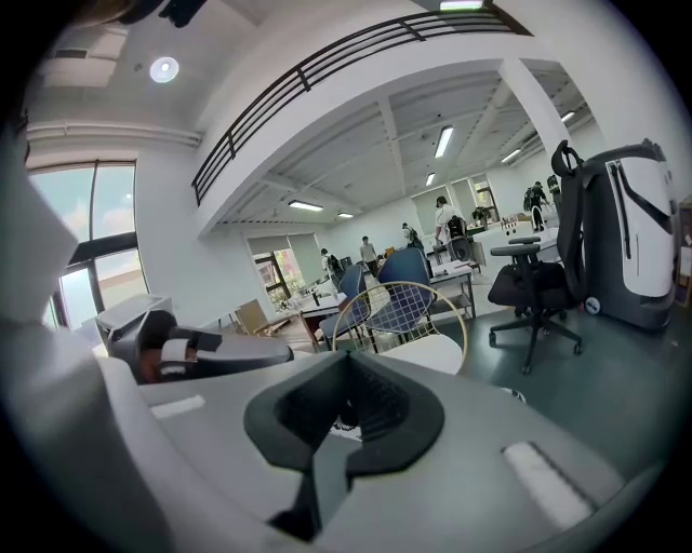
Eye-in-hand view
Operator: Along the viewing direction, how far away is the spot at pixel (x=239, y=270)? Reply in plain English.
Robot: The depth is 10.7 feet.
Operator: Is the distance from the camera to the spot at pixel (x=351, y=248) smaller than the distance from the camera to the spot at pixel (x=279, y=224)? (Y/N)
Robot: N
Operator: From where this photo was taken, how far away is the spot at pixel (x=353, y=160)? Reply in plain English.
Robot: Approximately 8.2 feet.
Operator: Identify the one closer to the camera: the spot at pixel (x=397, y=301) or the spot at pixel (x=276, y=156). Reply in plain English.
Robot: Pretty sure it's the spot at pixel (x=397, y=301).
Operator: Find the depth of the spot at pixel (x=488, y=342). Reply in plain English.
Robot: Looks like 2.9 feet.
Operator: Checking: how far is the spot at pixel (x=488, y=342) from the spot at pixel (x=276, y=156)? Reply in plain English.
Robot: About 8.8 feet, straight-line.
